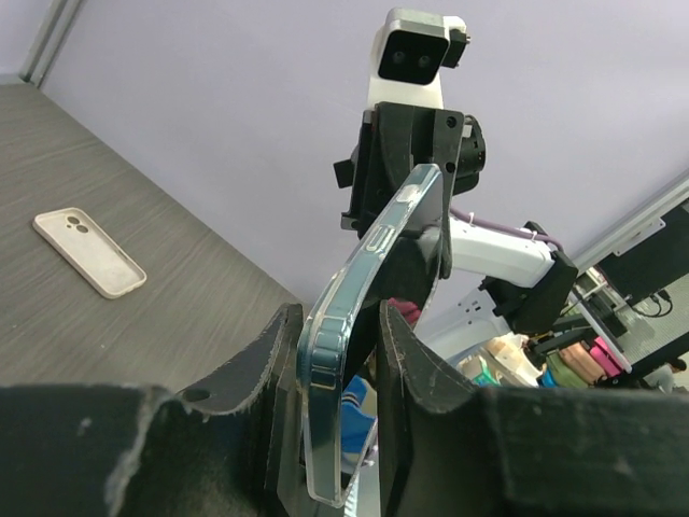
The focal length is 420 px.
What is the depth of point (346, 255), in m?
0.882
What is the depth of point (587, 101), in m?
0.717
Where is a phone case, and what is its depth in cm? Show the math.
Pixel: (68, 228)
Edge pixels: (52, 212), (130, 291)
Span in the image = √((130 − 52)² + (291 − 212)²) = 111 px
Actual span ≈ 15.1 cm
Distance from the camera = focal length × actual span / span in the image = 420 × 15.1 / 111 = 57.1 cm
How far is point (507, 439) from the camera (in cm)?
3.4
